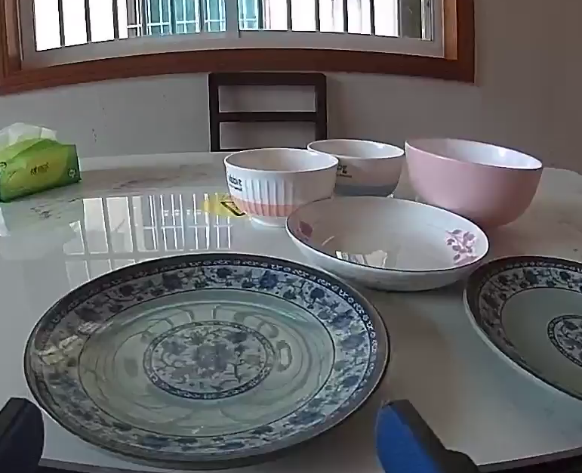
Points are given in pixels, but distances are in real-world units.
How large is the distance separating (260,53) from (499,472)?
127.8cm

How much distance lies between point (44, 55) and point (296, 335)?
4.785 ft

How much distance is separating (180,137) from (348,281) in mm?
1099

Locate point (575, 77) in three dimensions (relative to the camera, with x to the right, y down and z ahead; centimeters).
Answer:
(106.6, -58.5, 139.9)

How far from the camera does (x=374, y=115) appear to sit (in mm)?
1378

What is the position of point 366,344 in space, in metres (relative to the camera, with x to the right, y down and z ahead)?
(0.041, 0.056, 0.239)

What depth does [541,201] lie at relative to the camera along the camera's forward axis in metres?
0.60

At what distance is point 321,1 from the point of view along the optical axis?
1.44 m

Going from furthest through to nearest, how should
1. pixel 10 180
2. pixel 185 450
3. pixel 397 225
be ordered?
1. pixel 10 180
2. pixel 397 225
3. pixel 185 450

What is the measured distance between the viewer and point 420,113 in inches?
54.74

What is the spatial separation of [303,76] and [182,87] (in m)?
0.35

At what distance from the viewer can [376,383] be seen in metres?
0.20

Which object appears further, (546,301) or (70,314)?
(546,301)

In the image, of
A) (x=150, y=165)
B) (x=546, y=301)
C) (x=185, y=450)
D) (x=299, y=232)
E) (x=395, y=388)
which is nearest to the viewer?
(x=185, y=450)

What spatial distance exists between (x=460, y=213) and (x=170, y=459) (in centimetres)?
35.0

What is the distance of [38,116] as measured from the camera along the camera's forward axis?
1.24 m

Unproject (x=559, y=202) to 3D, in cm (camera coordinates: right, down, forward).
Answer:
(40.6, -5.7, 61.1)

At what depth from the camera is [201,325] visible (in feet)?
0.89

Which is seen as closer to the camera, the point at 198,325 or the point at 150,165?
the point at 198,325

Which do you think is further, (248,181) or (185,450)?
(248,181)

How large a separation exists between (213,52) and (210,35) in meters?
0.13

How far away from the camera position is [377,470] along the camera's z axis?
180 mm

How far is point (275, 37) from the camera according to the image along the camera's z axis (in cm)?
136.4
